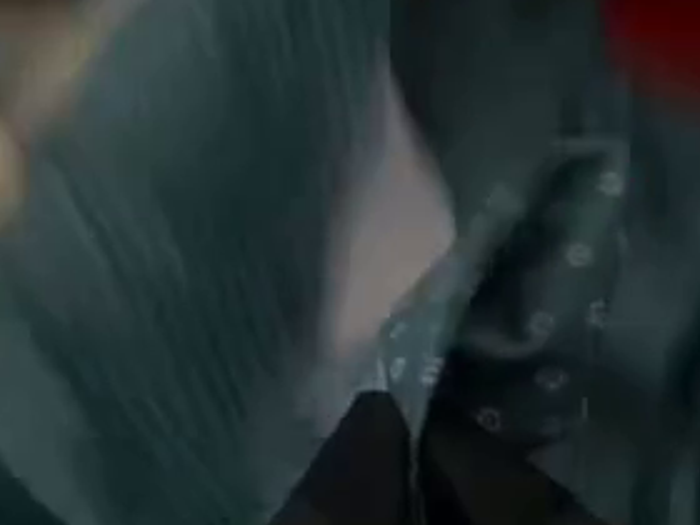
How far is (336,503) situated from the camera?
0.07 metres

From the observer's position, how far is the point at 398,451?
8.6 centimetres

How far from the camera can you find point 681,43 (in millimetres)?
448

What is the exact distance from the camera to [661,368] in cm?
33.2

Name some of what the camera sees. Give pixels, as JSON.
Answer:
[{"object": "teal T-shirt", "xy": [176, 311]}]

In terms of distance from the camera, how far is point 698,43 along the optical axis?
0.45 m

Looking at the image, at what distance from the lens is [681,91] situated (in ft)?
1.40

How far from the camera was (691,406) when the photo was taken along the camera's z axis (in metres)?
0.33
